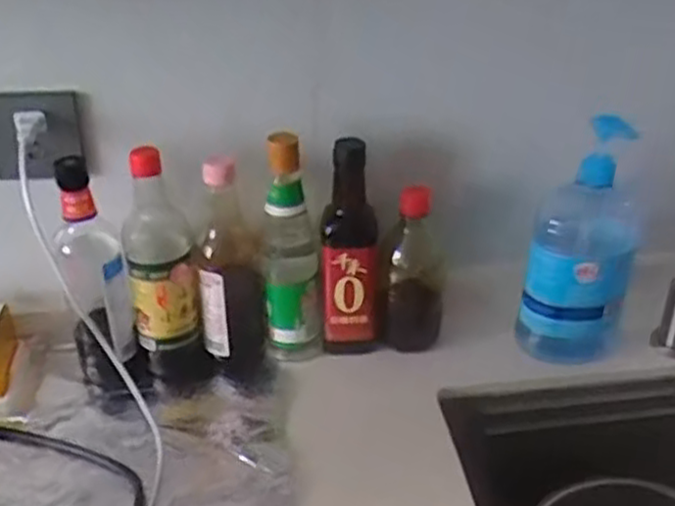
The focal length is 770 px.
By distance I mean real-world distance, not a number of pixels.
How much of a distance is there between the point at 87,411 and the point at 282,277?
24.8cm

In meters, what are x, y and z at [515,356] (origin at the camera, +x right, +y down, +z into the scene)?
(0.210, 0.122, 0.902)

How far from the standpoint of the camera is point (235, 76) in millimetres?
901

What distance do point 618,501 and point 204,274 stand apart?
1.756 ft

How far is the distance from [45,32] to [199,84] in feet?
0.75

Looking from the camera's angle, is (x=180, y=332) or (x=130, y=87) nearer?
(x=180, y=332)

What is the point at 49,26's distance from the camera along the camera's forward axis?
0.99m

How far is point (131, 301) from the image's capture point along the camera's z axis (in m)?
0.80

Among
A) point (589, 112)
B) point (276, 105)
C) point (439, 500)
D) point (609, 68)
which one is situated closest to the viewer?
point (609, 68)

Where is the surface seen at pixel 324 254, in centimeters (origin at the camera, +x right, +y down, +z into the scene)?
(-1.4, 0.2, 81.8)

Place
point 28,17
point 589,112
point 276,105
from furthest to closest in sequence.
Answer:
point 28,17 → point 276,105 → point 589,112

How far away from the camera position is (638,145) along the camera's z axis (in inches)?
30.77

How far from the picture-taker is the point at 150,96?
1.01 metres

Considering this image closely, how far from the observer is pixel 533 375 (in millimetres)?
865

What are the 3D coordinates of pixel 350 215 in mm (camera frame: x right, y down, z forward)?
(14, -40, 836)

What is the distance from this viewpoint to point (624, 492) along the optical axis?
883 mm

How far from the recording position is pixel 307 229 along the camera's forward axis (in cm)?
82.4

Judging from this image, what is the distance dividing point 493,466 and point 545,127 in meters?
0.42

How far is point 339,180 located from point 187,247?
173mm

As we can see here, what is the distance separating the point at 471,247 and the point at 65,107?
0.53 metres

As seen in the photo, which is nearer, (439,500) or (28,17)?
(439,500)

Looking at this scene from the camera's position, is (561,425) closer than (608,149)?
No

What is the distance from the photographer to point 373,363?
2.932 feet
